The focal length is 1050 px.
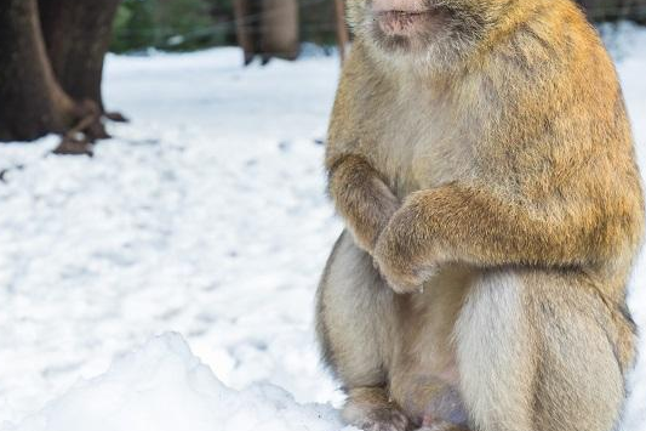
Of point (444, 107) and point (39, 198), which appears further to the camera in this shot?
point (39, 198)

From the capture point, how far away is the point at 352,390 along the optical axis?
2546 mm

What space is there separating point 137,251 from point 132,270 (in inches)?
12.7

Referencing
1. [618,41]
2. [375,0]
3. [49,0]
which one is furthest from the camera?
[618,41]

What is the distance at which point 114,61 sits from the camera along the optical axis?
58.5 ft

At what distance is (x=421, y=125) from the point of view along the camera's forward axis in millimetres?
2270

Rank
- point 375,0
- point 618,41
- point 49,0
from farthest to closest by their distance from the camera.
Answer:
point 618,41 > point 49,0 > point 375,0

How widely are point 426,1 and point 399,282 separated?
572 mm

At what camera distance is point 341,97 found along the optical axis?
2.44 metres

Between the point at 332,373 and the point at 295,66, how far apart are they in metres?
12.7

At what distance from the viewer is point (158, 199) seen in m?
6.44

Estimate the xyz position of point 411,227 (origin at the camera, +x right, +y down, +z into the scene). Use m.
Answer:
(0.18, 0.02, 2.13)

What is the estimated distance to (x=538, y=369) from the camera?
215cm

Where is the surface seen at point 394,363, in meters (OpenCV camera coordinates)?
(0.16, 0.34, 2.45)

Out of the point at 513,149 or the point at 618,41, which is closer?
the point at 513,149

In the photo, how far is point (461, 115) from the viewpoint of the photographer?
2.17 meters

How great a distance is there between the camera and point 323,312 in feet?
8.25

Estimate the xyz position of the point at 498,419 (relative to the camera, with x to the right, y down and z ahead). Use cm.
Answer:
(36, 41, 219)

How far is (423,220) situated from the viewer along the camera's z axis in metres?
2.12

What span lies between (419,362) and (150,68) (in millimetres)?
14246

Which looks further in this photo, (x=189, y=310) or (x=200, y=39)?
(x=200, y=39)

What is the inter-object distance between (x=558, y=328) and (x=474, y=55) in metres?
0.57

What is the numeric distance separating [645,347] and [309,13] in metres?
16.6
